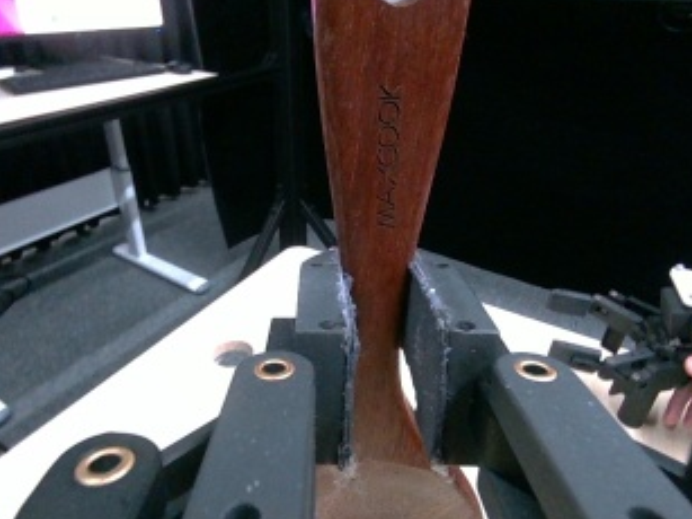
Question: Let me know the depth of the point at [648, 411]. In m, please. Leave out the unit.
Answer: 0.47

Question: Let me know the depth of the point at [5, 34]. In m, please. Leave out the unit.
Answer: 1.34

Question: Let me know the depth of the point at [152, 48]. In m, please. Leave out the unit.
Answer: 1.98

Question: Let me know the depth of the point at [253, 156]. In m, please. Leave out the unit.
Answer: 1.75

